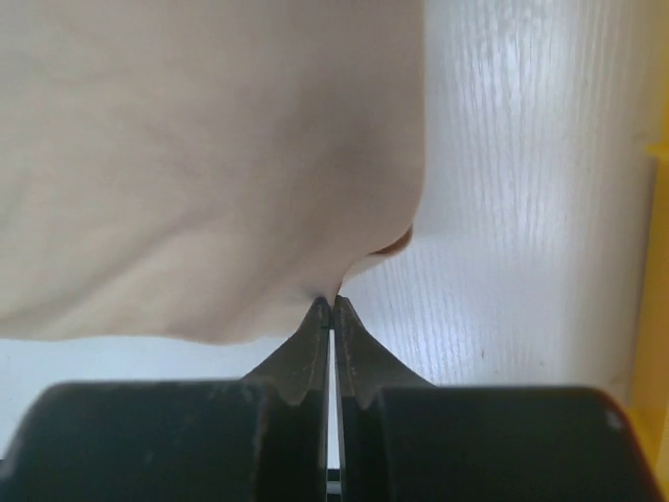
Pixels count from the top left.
point x=370, y=16 depth (from camera) - 14.2 centimeters
point x=144, y=217–point x=55, y=345 distance - 12.1 centimeters
distance camera to point x=343, y=270 - 18.7 centimeters
greater camera distance (point x=144, y=217, point x=55, y=345) - point x=55, y=345
true distance point x=437, y=104 to point x=370, y=16 - 3.9 centimeters
depth to point x=19, y=265 - 21.2 centimeters
